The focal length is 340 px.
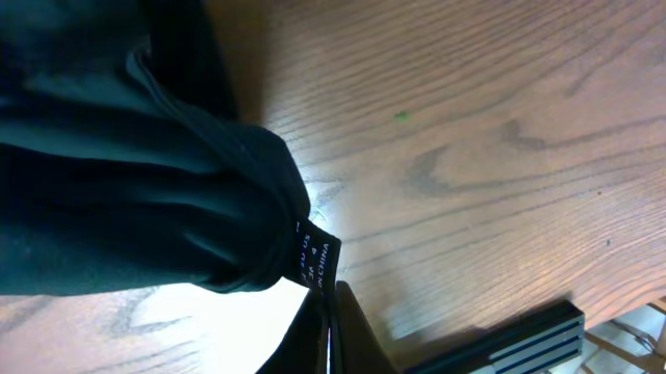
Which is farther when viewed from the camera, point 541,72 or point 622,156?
point 622,156

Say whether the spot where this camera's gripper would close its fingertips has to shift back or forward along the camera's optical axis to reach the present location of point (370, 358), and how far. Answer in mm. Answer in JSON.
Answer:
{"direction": "back", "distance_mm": 36}

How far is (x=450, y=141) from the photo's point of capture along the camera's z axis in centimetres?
23.6

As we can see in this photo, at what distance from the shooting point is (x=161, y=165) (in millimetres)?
170

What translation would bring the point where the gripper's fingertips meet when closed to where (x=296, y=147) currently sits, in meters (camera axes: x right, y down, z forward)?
(-0.021, -0.059, 0.119)

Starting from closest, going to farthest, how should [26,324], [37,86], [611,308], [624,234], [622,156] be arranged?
[37,86], [26,324], [622,156], [624,234], [611,308]

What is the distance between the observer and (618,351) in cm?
172.4

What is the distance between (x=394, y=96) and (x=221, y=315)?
19.9cm

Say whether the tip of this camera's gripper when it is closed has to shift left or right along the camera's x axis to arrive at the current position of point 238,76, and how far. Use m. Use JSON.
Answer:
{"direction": "left", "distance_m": 0.052}

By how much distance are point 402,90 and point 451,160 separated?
0.07 m

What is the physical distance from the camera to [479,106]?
231 millimetres

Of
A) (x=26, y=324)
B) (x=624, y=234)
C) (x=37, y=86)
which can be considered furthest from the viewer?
(x=624, y=234)

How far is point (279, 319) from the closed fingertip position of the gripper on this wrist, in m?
0.19

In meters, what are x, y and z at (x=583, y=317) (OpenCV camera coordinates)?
(0.240, 0.125, 0.317)

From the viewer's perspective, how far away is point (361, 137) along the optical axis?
0.725 ft

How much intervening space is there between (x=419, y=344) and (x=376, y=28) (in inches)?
10.55

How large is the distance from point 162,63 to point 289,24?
7.1cm

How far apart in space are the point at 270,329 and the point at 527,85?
0.26 metres

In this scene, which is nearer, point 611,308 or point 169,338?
point 169,338

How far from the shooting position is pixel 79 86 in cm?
16.5

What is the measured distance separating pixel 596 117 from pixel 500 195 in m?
0.09

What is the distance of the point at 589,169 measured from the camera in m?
0.28

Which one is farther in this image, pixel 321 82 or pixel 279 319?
pixel 279 319

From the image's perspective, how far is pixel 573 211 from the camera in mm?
288

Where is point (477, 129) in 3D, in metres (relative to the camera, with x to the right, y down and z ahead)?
(0.104, -0.040, 0.238)

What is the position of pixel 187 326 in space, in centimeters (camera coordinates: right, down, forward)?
(-10.4, 10.4, 24.6)

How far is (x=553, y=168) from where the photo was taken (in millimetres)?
266
